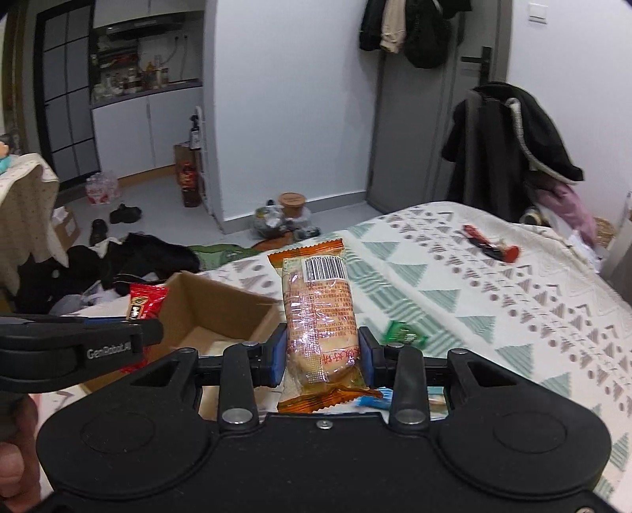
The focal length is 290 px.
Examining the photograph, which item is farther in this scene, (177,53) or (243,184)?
(177,53)

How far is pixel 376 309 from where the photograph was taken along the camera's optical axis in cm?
44.8

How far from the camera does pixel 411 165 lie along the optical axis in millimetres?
1497

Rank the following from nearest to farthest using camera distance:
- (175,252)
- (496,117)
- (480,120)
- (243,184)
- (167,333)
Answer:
(167,333) < (496,117) < (480,120) < (175,252) < (243,184)

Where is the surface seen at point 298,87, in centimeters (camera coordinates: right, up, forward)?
(-13.1, 84.4, 127.4)

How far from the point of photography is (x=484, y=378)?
74mm

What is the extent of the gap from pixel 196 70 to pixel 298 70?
1745 millimetres

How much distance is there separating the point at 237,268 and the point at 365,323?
0.245 meters

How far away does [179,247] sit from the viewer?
1.109 m

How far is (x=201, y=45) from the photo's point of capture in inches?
82.64

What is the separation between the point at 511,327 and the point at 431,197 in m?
1.163

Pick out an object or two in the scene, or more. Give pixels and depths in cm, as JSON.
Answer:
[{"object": "orange cracker pack", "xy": [320, 316], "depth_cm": 13.5}]

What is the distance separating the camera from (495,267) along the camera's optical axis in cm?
53.8

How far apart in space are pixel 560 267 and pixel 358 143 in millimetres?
1373

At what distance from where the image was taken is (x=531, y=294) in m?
0.467

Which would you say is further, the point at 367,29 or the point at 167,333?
the point at 367,29

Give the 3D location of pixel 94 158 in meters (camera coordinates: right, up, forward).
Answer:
(-2.247, 0.982, 2.109)

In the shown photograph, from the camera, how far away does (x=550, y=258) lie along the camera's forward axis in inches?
21.45
